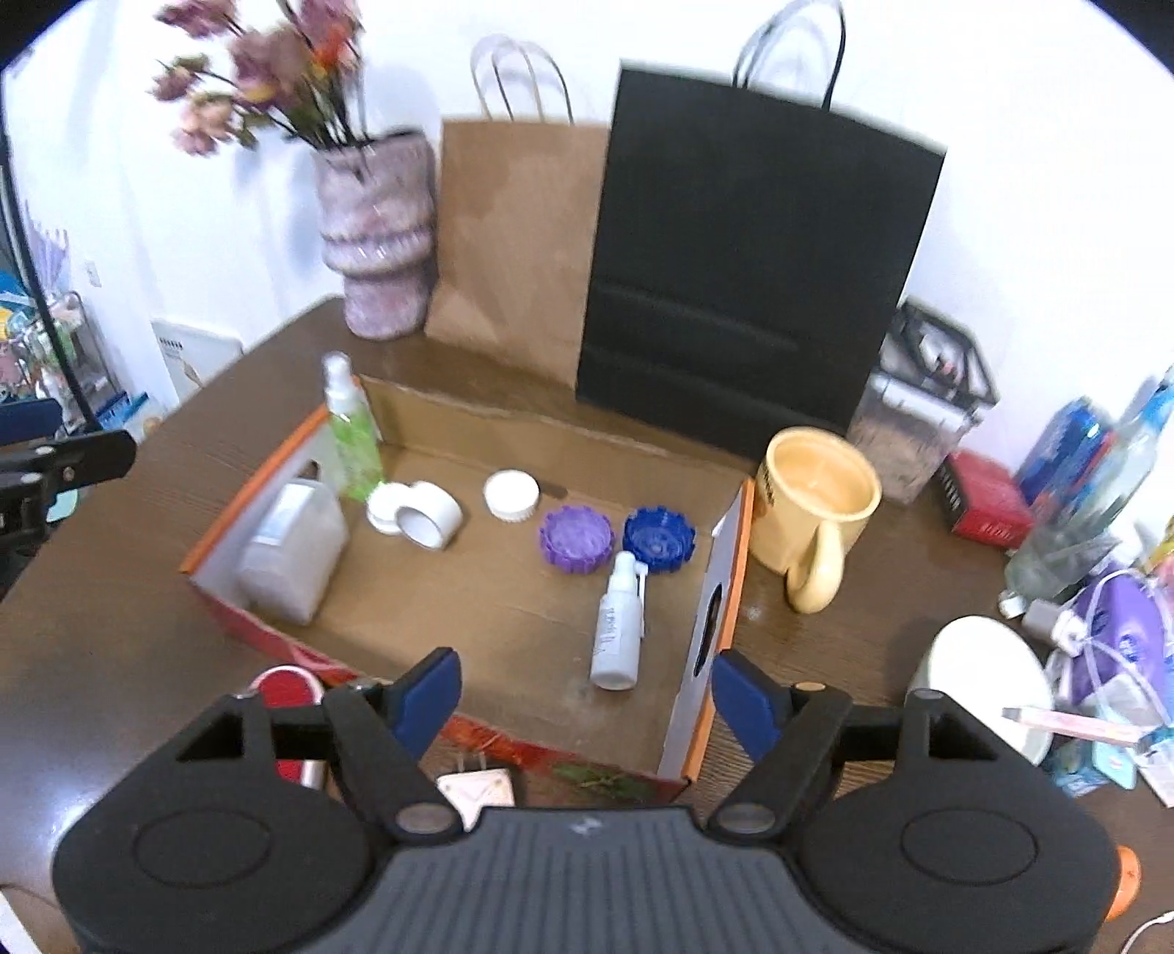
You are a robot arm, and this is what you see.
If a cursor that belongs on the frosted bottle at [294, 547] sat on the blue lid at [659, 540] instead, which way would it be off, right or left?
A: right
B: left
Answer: A: right
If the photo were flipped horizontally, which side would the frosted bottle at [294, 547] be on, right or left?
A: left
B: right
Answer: B: right
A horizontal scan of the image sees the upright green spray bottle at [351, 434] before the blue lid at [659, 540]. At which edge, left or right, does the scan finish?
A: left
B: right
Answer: B: right
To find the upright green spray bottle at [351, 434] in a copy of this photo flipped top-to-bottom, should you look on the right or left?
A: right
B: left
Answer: B: left
